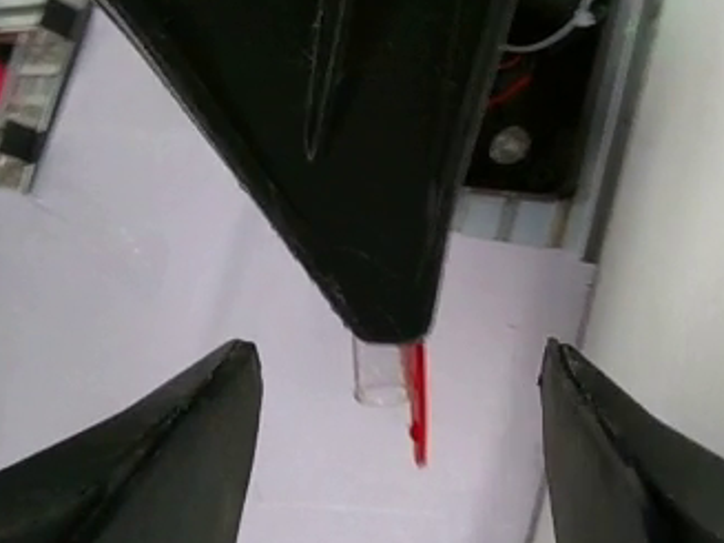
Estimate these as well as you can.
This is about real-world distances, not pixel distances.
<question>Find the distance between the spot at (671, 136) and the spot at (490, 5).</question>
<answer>Close to 28.4cm.</answer>
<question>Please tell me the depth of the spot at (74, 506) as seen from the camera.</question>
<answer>About 8.1cm from the camera.</answer>
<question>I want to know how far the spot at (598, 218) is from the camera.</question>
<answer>Roughly 39.7cm from the viewpoint.</answer>
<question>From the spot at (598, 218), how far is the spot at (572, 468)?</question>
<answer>I get 29.4cm.</answer>
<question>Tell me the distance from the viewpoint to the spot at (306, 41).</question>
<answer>The spot at (306, 41) sits about 12.9cm away.</answer>
